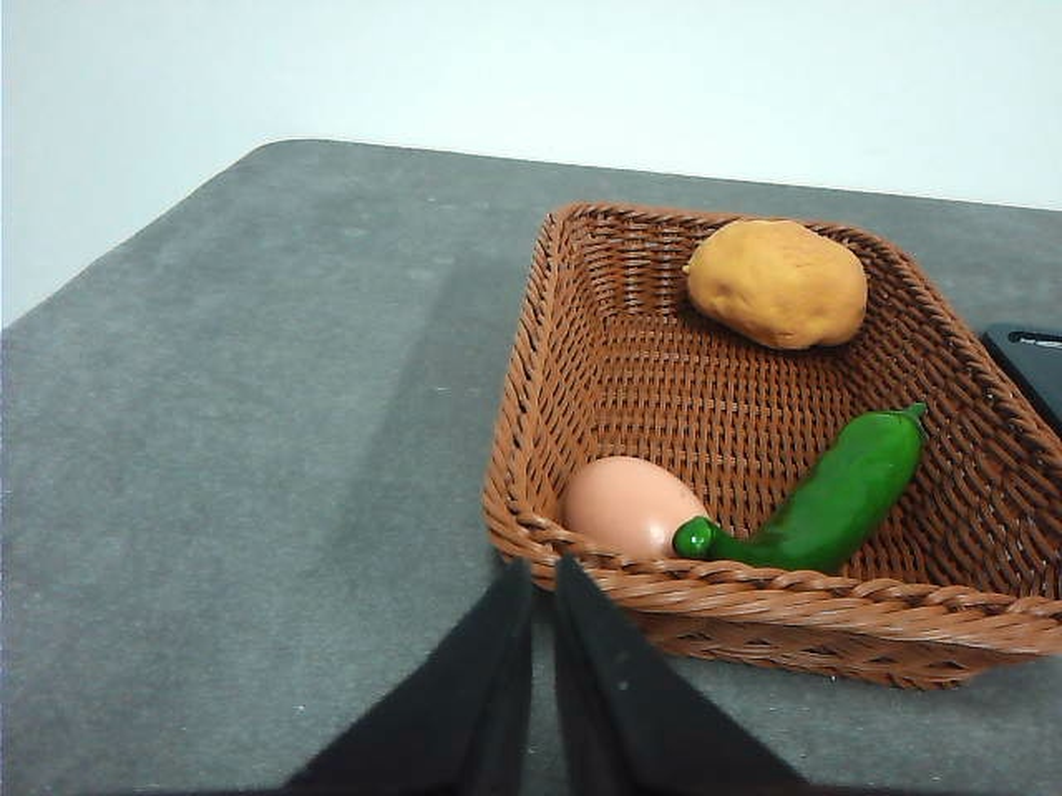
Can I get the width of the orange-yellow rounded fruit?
6 cm

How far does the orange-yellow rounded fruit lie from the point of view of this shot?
37 cm

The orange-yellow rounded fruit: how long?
9 cm

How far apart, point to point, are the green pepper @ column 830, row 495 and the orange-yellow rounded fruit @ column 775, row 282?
14 cm

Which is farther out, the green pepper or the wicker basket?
The wicker basket

